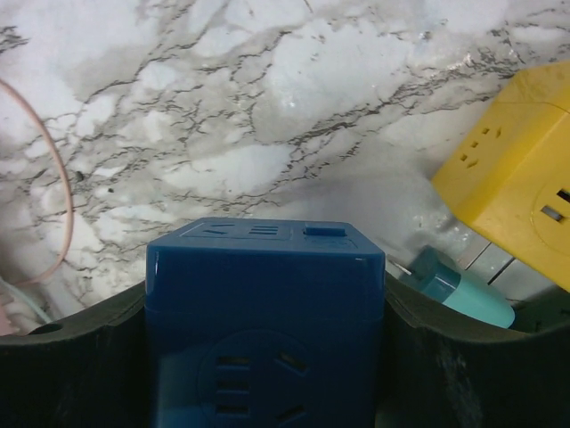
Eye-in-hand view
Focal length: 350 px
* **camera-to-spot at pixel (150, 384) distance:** 9.0 cm
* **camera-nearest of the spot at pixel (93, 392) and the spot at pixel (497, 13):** the spot at pixel (93, 392)
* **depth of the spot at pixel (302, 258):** 8.4 cm
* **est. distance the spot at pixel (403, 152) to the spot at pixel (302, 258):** 10.7 cm
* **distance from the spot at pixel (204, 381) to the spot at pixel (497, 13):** 17.5 cm
